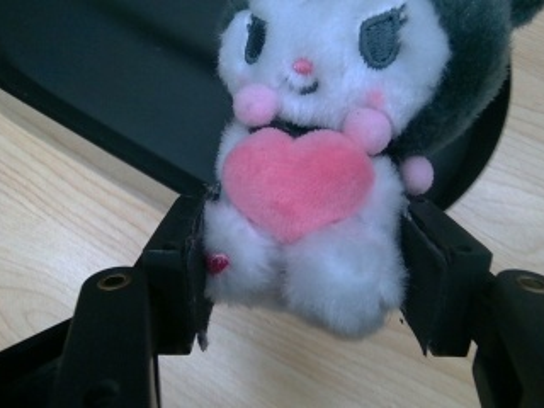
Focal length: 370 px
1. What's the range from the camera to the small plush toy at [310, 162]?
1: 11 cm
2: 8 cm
2: 8 cm
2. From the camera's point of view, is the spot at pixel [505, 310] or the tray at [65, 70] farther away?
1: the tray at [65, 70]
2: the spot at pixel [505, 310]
1: the tray at [65, 70]
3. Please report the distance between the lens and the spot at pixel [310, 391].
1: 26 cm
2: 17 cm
2: 17 cm
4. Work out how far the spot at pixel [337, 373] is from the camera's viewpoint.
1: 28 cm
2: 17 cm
2: 17 cm
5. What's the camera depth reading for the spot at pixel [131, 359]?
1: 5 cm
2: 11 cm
1: 5 cm
